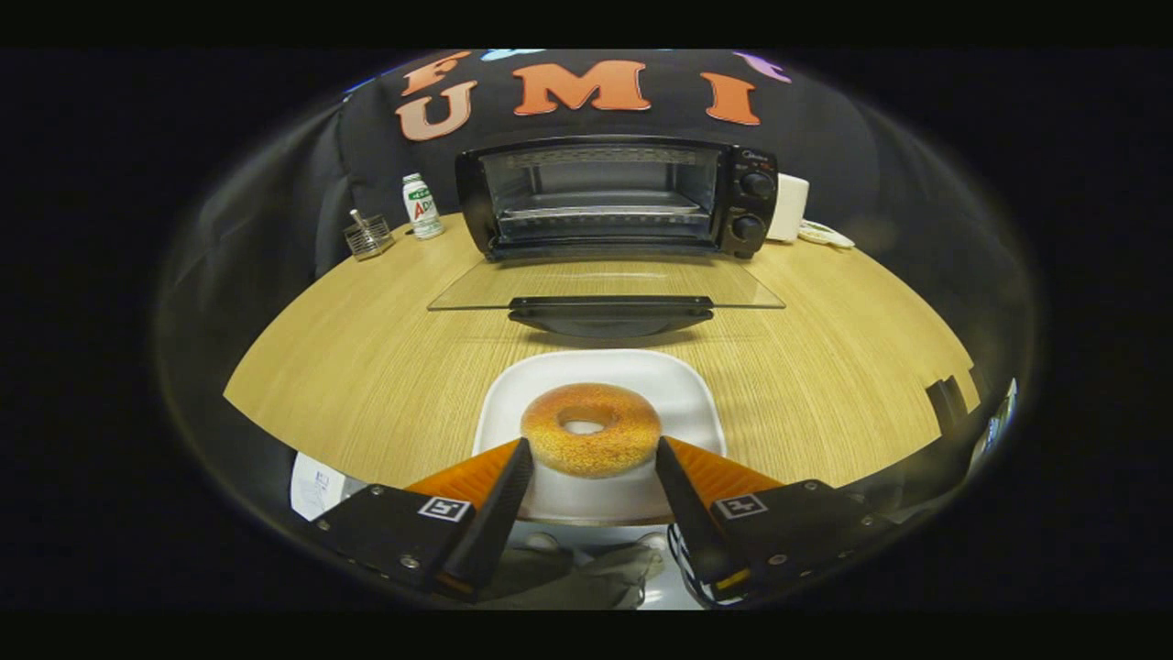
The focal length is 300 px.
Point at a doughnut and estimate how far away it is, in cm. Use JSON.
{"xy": [591, 441], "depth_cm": 14.0}
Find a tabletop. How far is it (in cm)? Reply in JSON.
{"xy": [367, 367], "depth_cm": 22.9}
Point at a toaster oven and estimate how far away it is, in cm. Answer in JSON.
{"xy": [617, 197], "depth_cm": 39.1}
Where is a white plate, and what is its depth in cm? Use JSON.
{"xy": [674, 390], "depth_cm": 18.8}
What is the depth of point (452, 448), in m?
0.164
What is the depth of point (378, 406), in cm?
19.1
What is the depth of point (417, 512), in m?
0.061
